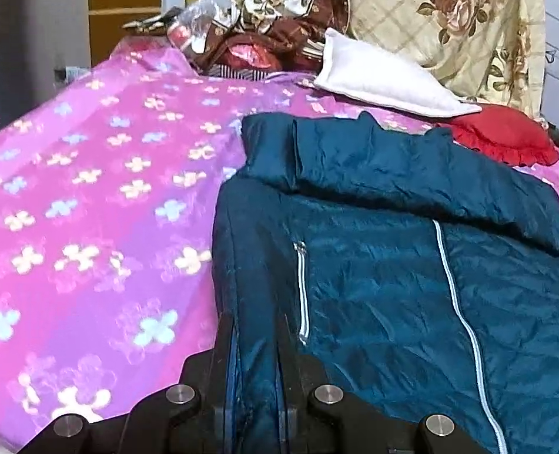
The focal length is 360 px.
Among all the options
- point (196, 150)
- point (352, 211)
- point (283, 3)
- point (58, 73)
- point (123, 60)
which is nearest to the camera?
point (352, 211)

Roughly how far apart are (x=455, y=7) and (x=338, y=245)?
1.045m

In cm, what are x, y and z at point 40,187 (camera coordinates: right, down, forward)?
(-32.8, -5.8, 42.2)

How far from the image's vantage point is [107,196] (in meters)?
0.425

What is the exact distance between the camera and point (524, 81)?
2.990ft

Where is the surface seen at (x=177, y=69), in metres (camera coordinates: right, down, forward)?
(-0.277, -0.443, 0.914)

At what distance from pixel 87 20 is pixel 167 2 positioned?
383mm

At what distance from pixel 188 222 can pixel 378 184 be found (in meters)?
0.232

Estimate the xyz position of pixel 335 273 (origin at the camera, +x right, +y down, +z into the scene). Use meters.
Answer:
(0.053, 0.044, 0.338)

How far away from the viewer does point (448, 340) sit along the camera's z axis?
28.1 centimetres

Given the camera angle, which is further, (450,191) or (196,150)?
(196,150)

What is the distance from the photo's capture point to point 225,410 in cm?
7.2

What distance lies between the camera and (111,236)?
370mm

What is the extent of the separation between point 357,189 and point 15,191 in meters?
0.461

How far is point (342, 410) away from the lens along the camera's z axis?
69 millimetres

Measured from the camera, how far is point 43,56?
1.323 meters

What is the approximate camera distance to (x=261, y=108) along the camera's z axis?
0.715 metres

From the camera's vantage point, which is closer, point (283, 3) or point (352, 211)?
point (352, 211)

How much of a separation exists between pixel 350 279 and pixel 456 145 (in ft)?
1.074

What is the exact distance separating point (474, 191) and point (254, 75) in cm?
72.5

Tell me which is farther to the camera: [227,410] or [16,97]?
[16,97]

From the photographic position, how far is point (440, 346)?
0.276 meters

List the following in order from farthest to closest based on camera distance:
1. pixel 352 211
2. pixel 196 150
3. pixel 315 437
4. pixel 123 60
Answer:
pixel 123 60 → pixel 196 150 → pixel 352 211 → pixel 315 437
